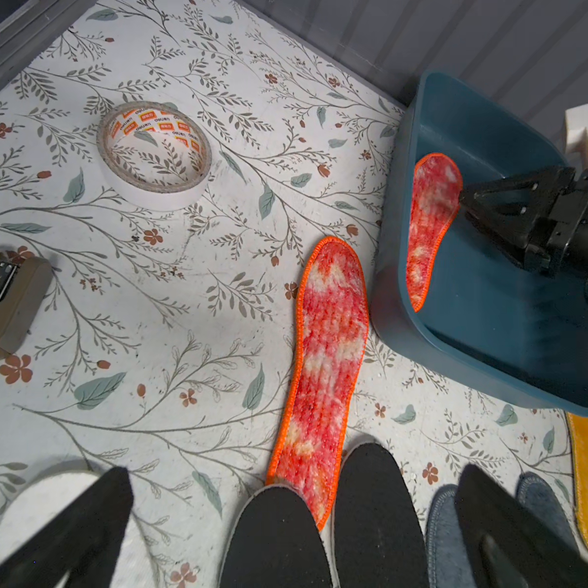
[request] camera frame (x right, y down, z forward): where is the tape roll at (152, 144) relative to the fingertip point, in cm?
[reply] (-12.9, -18.1, 21.0)
